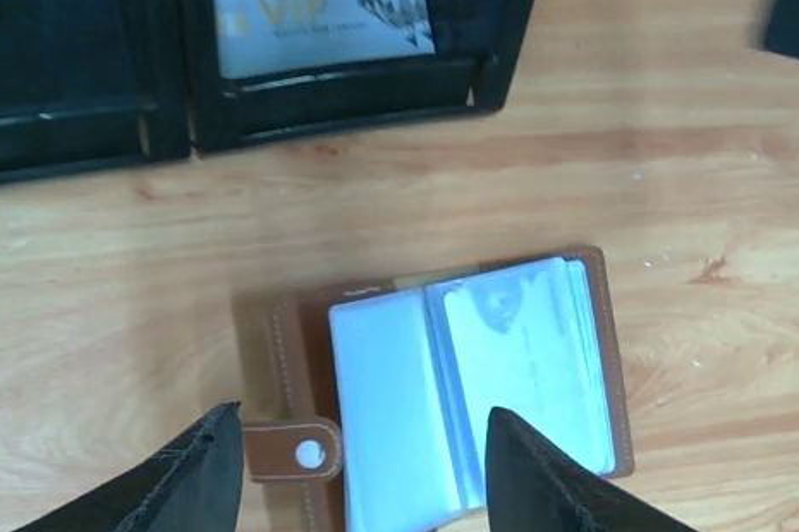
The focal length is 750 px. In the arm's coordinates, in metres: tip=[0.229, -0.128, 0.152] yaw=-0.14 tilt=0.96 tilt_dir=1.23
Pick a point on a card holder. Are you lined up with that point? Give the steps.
Card holder: at (292, 445)
Where the gripper would land if lowered straight down: (259, 390)
Gap right in the picture ≈ 0.005 m
Gap up in the picture ≈ -0.015 m
Picture right, in the arm's axes = (cos(yaw), sin(yaw)) = (cos(-0.14), sin(-0.14)) = (0.990, -0.140)
Picture up, in the arm's axes = (-sin(yaw), cos(yaw)) = (0.140, 0.990)
Move = gap right × picture right + gap up × picture up = 0.005 × (0.990, -0.140) + (-0.015) × (0.140, 0.990) = (0.003, -0.016) m
Goal = tip + move = (0.229, -0.128) + (0.003, -0.016) = (0.232, -0.144) m
Distance to move = √(0.003² + (-0.016)²) = 0.016 m
Lined up (within 0.02 m)? 0.016 < 0.02, so yes
